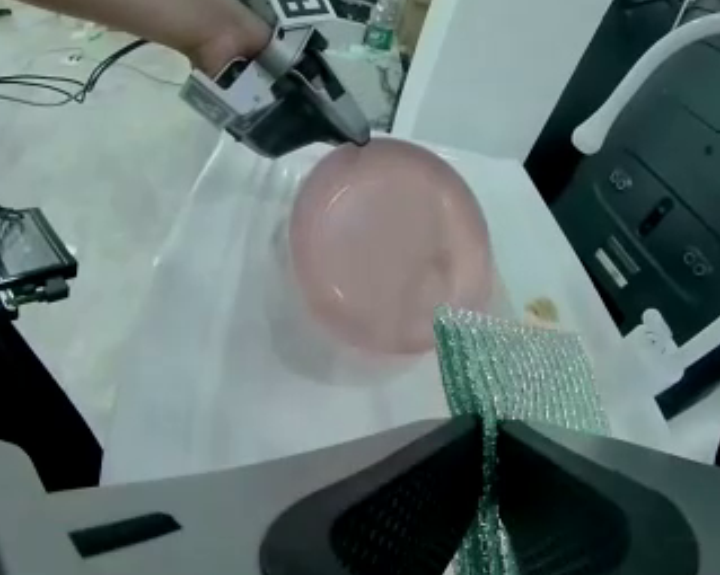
Prompt: Find the real distance, not the image one, between pixel column 332, row 328 and pixel column 197, row 282.
Response: ~0.13 metres

Prompt: Along the camera's viewing axis, how much farther is pixel column 493, row 472 than pixel column 378, row 465?
Response: ~0.02 metres

Prompt: So which is further, pixel column 197, row 282 or pixel column 339, row 413?
Response: pixel column 197, row 282

Prompt: How far back from the lens is pixel column 332, row 328?
Response: ~0.32 metres

